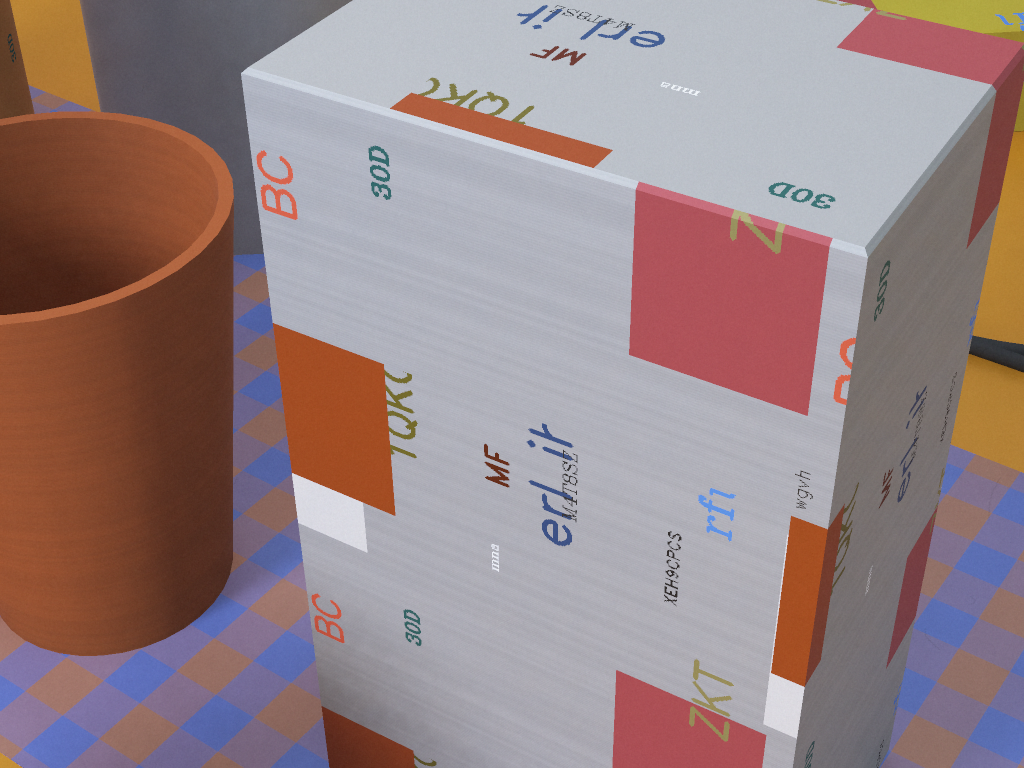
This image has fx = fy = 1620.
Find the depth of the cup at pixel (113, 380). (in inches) Approximately 12.1 inches.
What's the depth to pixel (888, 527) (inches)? Approximately 10.2 inches.
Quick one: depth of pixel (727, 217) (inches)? Approximately 8.0 inches.
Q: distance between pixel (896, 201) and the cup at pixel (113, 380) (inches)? Approximately 6.4 inches.
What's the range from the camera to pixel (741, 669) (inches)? Approximately 9.7 inches.
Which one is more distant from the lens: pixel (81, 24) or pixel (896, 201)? Pixel (81, 24).
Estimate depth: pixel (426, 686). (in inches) Approximately 11.7 inches.
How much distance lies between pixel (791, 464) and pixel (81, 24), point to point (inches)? Approximately 18.4 inches.
